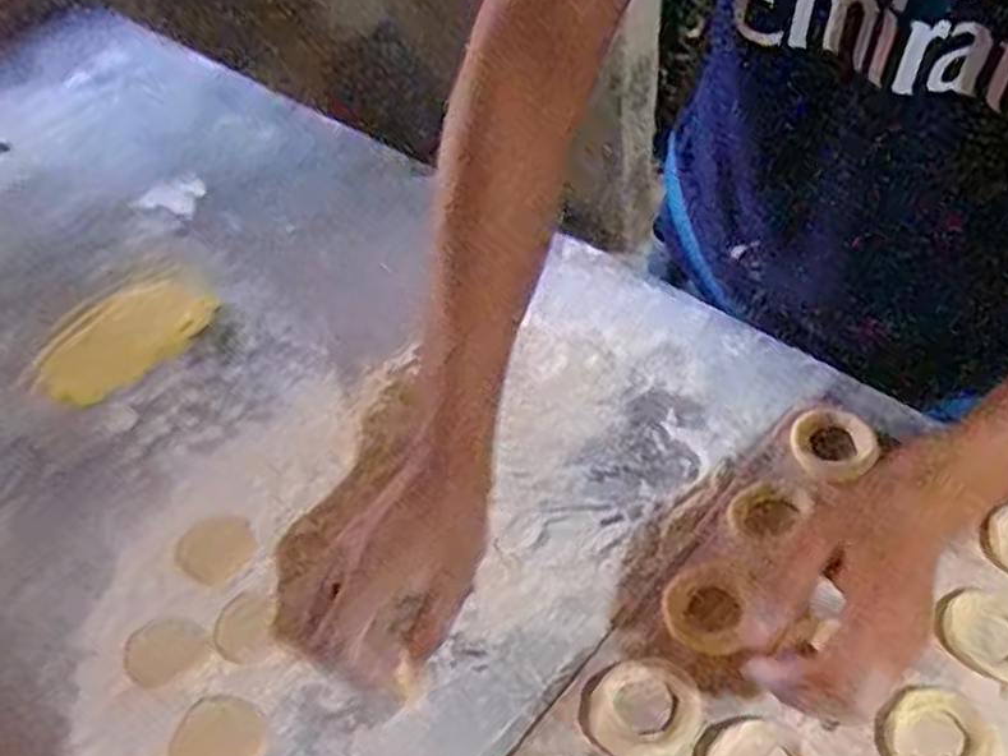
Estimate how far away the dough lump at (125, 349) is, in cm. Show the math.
Edge pixels: (36, 390), (197, 285)
Actual size: about 16.0 cm
Apparent size = sqrt((197 - 36)^2 + (390 - 285)^2) = 192 px
Focal length: about 900 px
Distance from the camera = focal length * actual size / apparent size = 900 * 16.0 / 192 = 75.0 cm
